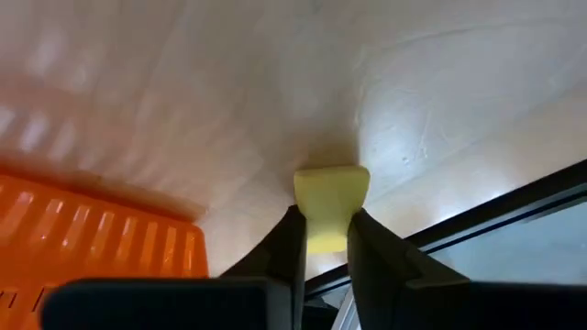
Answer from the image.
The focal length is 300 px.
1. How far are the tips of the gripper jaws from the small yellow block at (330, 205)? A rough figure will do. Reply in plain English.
The distance from the fingertips to the small yellow block at (330, 205) is 1 centimetre.
